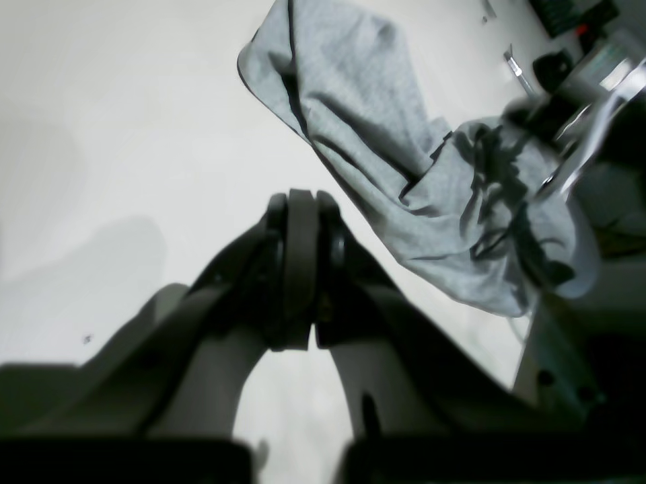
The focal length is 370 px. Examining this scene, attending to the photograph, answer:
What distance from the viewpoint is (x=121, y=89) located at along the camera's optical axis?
0.217m

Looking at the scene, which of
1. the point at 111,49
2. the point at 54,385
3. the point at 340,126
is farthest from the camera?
the point at 340,126

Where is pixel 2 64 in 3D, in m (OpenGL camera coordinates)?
(-0.170, 0.094, -0.179)

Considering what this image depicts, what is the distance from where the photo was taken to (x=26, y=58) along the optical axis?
0.188 meters

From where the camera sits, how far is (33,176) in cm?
17.6

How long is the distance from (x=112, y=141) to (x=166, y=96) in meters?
0.053

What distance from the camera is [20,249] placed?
0.541 feet

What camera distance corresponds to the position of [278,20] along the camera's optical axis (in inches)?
11.85

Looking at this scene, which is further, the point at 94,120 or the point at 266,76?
the point at 266,76

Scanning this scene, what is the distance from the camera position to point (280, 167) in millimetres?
278

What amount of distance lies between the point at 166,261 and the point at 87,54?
13.5 centimetres

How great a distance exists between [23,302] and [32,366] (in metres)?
0.030

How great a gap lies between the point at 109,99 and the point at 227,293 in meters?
0.197

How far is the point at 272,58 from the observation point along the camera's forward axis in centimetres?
29.1

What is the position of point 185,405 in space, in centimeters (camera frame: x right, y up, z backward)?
(-2.3, -2.7, -5.9)

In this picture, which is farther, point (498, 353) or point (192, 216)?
point (498, 353)

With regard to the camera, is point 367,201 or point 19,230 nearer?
point 19,230

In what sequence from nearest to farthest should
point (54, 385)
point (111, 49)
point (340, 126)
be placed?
point (54, 385)
point (111, 49)
point (340, 126)

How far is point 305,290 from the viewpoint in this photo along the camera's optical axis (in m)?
0.097

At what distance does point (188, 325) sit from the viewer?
6.8 centimetres

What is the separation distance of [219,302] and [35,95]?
0.196 meters

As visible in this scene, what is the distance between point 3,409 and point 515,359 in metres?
0.430

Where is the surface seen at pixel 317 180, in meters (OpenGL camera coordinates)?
(-0.005, 0.049, -0.295)
